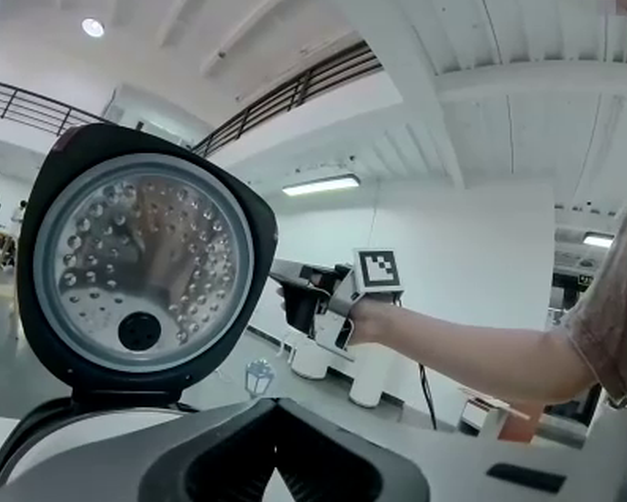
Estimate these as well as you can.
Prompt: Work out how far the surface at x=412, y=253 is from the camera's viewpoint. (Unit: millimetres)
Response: 2660 millimetres

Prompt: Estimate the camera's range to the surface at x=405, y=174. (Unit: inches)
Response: 117.4 inches

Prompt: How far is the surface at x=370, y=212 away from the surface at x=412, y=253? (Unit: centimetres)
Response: 80.0 centimetres

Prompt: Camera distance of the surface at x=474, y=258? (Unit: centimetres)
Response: 225.3 centimetres

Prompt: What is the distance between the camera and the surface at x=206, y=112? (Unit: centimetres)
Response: 597.7 centimetres

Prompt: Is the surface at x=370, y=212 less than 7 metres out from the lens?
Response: yes

